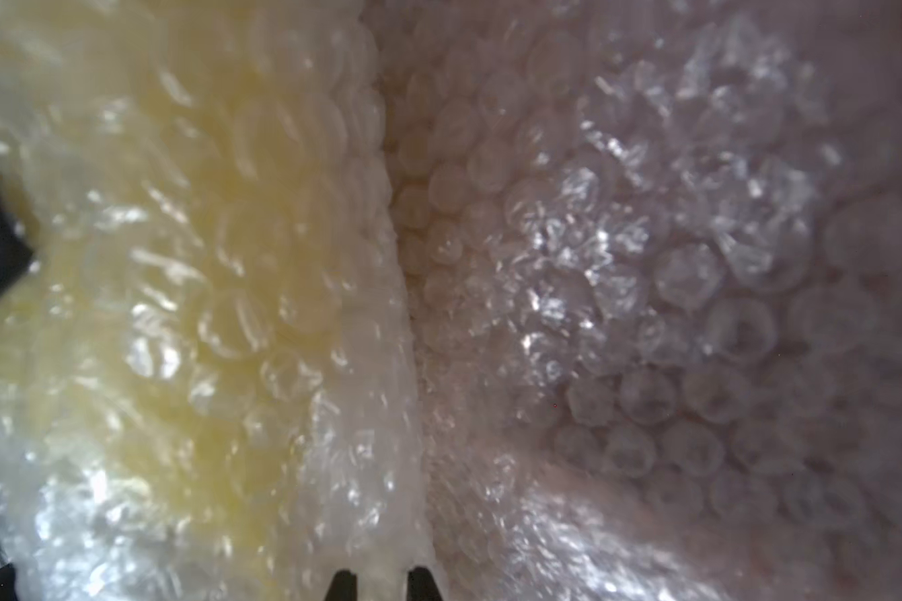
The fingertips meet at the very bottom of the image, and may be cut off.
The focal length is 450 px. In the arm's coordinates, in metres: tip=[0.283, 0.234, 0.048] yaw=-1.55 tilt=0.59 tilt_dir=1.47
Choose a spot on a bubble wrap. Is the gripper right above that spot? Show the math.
Bubble wrap: at (726, 561)
Going straight down, the gripper lands at: (462, 494)
Error right in the image ≈ 0.056 m
Error up in the image ≈ 0.012 m, after correcting for the viewing angle (in raw pixels, the point is below the landing spot)
Image right, in the arm's axes = (cos(yaw), sin(yaw)) = (cos(-1.55), sin(-1.55)) = (0.021, -1.000)
Image up, in the arm's axes = (-sin(yaw), cos(yaw)) = (1.000, 0.021)
Move = error right × image right + error up × image up = 0.056 × (0.021, -1.000) + 0.012 × (1.000, 0.021) = (0.013, -0.056) m
Target = tip + move = (0.283, 0.234) + (0.013, -0.056) = (0.296, 0.178) m
Length of the move = √(0.013² + (-0.056)²) = 0.057 m
Lined up (within 0.02 m)? 0.057 ≥ 0.02, so no
